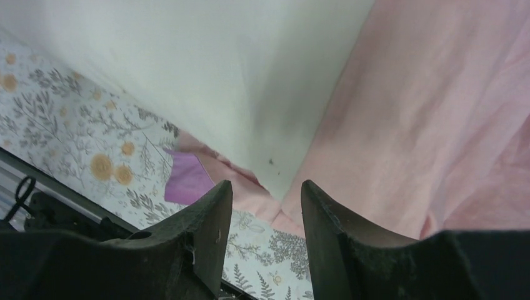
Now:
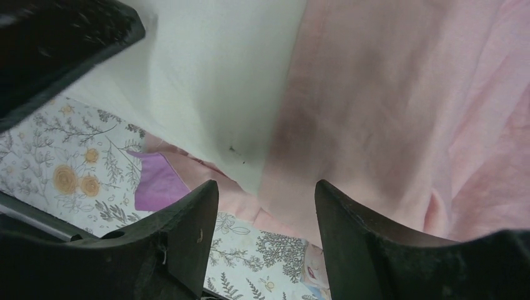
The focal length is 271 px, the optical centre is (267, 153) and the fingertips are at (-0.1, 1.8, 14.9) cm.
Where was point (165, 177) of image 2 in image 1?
[194, 174]
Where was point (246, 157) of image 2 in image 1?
[281, 169]
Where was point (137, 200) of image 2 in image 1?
[166, 192]
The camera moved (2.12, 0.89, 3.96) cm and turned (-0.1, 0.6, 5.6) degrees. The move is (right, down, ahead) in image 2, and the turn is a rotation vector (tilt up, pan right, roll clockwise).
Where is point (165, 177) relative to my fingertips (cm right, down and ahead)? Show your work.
Match in image 1: (194, 174)
Lens distortion: small
Without the rotation = (194, 174) rotated by (0.1, -0.6, -5.6) degrees = (193, 181)
Shift in x = 193 - 165 = 28 px
Pixels from centre = 193 - 267 = -74 px
Depth = (focal length * move right - pixels from centre * move ahead) / shift = (271 * 2.12 - (-74) * 3.96) / 28 = (574.52 - (-293.04)) / 28 = 867.56 / 28 = 31.0 cm
Right of the camera = (x - centre x) * depth / focal length = (165 - 267) * 31.0 / 271 = -11.7 cm
Down from the camera = (y - centre y) * depth / focal length = (177 - 153) * 31.0 / 271 = 2.7 cm
From the fingertips = (right, down, depth) - fingertips = (-11.7, 2.7, 31.0) - (-0.1, 1.8, 14.9) = (-11.6, 0.9, 16.1) cm
Is that point where the fingertips would close? no
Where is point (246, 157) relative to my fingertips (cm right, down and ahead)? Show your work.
Match in image 1: (281, 169)
Lens distortion: small
Without the rotation = (281, 169) rotated by (0.1, -0.6, -5.6) degrees = (280, 167)
Shift in x = 280 - 246 = 34 px
Pixels from centre = 280 - 267 = 13 px
Depth = (focal length * move right - pixels from centre * move ahead) / shift = (271 * 2.12 - 13 * 3.96) / 34 = (574.52 - 51.48) / 34 = 523.04 / 34 = 15.4 cm
Right of the camera = (x - centre x) * depth / focal length = (246 - 267) * 15.4 / 271 = -1.2 cm
Down from the camera = (y - centre y) * depth / focal length = (157 - 153) * 15.4 / 271 = 0.2 cm
From the fingertips = (right, down, depth) - fingertips = (-1.2, 0.2, 15.4) - (-0.1, 1.8, 14.9) = (-1.1, -1.6, 0.5) cm
Is that point where the fingertips would close? no
